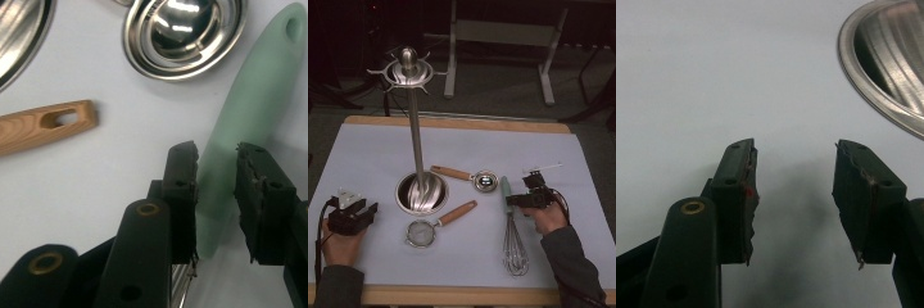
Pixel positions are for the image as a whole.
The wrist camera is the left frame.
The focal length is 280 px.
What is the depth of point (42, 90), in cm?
18.7
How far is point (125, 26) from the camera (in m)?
0.163
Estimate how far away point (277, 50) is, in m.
0.112
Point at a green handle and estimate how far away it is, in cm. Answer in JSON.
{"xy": [249, 121], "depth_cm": 11.0}
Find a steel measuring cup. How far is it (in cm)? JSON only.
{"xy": [184, 32], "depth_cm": 15.1}
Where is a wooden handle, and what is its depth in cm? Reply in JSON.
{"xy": [5, 135], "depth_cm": 16.1}
